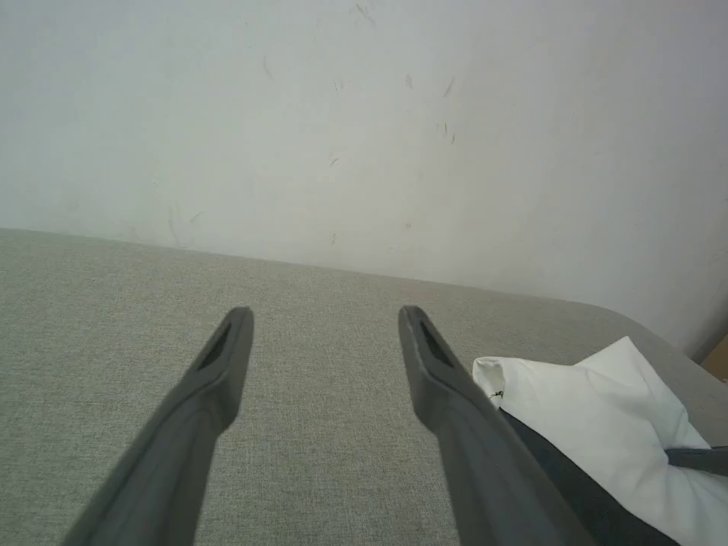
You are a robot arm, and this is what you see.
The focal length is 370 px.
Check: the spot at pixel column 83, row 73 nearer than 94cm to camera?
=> Yes.
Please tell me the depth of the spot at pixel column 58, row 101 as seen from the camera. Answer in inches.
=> ~17.4in.
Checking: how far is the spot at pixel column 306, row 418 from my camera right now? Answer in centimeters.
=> ~25.9cm.
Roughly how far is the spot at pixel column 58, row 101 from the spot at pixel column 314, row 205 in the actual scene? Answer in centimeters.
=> ~36.8cm.
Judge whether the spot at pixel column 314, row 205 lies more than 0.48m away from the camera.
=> Yes.
